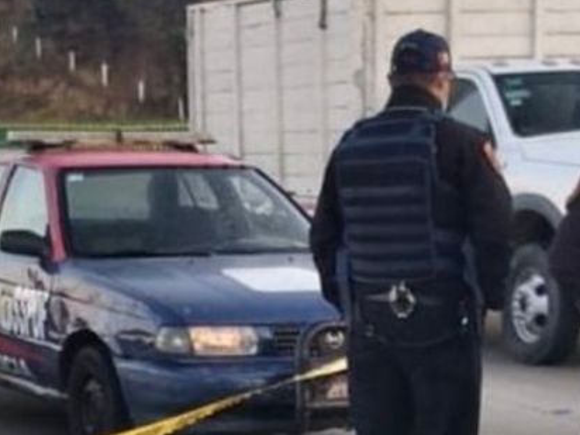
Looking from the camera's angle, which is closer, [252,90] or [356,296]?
[356,296]

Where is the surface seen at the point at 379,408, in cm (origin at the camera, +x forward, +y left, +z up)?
(625, -30, -63)

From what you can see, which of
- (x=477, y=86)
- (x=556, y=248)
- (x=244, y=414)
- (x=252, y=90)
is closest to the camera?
(x=556, y=248)

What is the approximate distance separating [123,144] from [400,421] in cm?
436

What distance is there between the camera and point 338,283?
6.48m

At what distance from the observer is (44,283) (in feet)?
30.4

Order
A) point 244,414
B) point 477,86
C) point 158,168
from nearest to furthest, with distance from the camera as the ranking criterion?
point 244,414, point 158,168, point 477,86

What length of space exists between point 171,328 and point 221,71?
33.8 ft

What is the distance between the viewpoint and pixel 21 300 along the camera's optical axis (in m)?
9.49

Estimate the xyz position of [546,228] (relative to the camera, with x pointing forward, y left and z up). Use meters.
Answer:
(12.75, -1.74, -0.08)

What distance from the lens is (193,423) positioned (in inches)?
323

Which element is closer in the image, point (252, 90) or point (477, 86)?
point (477, 86)

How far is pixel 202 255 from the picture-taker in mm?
9335

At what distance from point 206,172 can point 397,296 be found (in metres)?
3.93

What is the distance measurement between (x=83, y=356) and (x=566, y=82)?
5.57m

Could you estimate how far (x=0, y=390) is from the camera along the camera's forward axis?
11546mm

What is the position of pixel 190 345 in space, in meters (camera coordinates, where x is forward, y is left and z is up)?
(8.34, 0.44, -0.56)

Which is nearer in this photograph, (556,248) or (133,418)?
(556,248)

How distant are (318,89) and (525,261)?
3.79m

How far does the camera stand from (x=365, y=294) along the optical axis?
6231 millimetres

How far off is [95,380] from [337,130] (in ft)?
23.3

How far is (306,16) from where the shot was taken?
1602 cm

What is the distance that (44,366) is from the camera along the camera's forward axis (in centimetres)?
927
